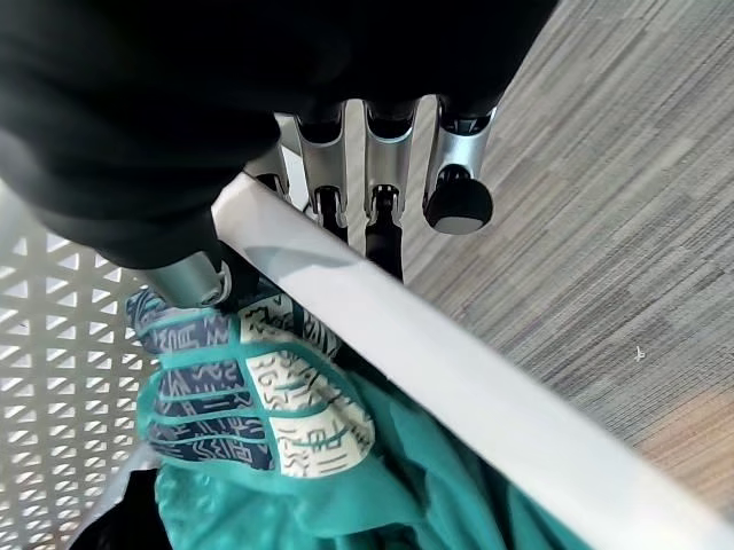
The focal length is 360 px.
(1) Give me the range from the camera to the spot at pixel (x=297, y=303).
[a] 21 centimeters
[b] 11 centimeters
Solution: [b]
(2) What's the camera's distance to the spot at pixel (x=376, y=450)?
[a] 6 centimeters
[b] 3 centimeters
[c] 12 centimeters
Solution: [c]
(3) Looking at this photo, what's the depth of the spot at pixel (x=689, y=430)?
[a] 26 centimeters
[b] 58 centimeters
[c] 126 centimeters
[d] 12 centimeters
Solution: [b]
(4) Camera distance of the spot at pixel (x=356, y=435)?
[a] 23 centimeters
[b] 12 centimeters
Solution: [b]
